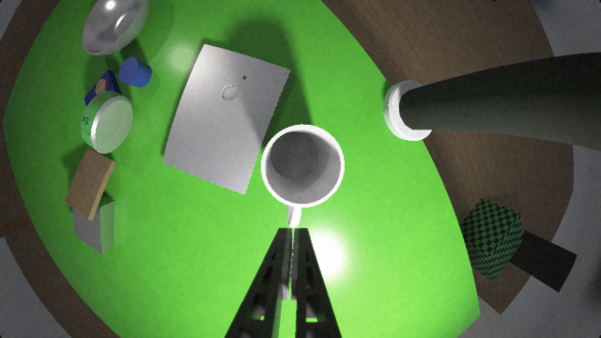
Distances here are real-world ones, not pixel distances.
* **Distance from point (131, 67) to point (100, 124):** 9.0 cm
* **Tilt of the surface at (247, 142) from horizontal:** 0 degrees
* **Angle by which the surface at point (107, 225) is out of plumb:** 0 degrees
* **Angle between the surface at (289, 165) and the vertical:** 90 degrees
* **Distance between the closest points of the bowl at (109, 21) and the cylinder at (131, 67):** 2.8 cm
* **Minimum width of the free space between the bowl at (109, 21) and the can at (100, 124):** 6.3 cm
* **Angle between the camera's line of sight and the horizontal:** 80 degrees
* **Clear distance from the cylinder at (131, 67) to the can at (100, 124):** 1.6 cm
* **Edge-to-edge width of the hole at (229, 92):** 2.1 cm
